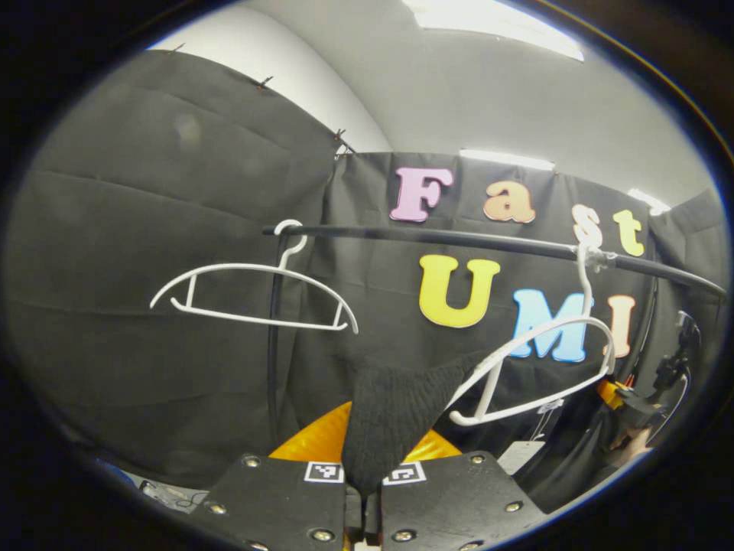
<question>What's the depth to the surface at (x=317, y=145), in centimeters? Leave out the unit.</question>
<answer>119.4</answer>
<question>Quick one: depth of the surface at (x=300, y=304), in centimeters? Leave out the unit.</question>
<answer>110.6</answer>
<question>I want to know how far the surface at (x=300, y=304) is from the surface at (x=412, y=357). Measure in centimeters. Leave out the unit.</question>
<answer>57.3</answer>
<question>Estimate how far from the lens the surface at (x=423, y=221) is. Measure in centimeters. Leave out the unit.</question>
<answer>109.2</answer>
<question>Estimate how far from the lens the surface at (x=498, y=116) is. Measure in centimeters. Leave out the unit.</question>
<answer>176.9</answer>
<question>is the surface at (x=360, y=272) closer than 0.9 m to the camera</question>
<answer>No</answer>
